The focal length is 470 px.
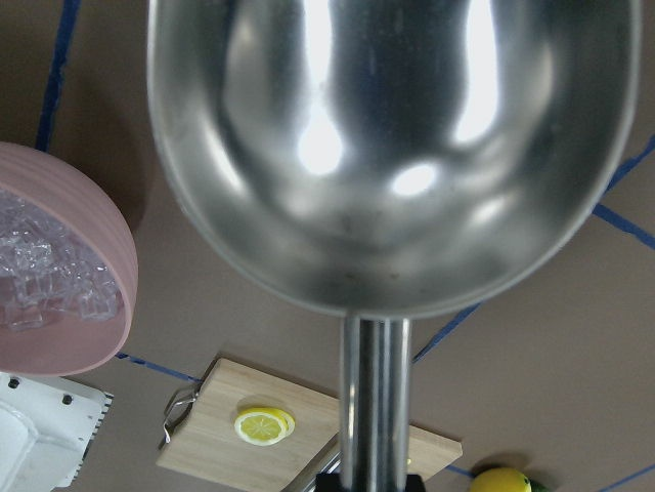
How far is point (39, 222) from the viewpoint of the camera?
13.80 inches

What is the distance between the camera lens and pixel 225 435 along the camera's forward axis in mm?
583

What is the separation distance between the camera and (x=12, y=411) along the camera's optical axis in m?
0.573

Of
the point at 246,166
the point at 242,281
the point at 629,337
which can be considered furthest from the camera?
the point at 629,337

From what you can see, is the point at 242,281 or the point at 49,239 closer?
the point at 49,239

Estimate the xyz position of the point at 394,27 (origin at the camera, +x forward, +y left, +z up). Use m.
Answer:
(0.127, -0.018, 0.058)

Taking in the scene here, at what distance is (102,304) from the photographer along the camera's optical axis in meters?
0.381

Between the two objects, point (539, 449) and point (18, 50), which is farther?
point (539, 449)

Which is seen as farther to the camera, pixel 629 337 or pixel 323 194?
pixel 629 337

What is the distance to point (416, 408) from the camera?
1.855ft

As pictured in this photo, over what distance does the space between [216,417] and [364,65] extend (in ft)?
1.712

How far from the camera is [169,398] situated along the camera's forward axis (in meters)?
0.572

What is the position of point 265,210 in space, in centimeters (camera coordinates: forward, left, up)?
(12.8, 1.7, 0.9)

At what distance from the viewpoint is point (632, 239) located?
40.2 cm

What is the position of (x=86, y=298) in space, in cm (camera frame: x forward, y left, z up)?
(38.0, 19.4, -4.4)

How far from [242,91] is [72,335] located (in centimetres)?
36.4

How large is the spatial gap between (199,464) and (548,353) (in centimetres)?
46.3

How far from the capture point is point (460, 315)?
0.466m

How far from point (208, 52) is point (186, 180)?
34 mm

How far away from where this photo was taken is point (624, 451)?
61.0 centimetres

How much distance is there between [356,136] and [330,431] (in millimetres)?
508

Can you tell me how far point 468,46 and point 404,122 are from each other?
2.6 cm

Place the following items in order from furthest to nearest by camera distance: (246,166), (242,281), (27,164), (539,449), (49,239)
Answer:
(539,449)
(242,281)
(49,239)
(27,164)
(246,166)
